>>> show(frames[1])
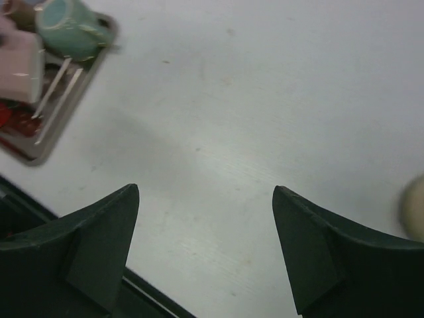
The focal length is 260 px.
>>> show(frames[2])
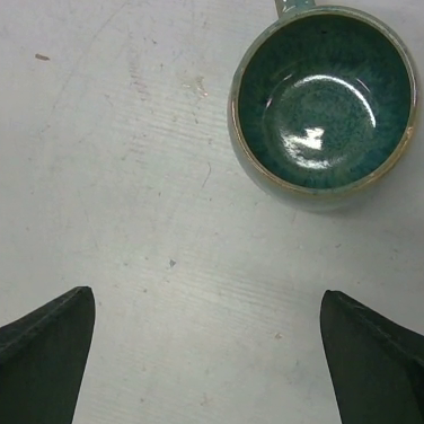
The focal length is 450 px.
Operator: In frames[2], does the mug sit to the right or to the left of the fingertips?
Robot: right
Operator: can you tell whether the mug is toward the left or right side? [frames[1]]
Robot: left
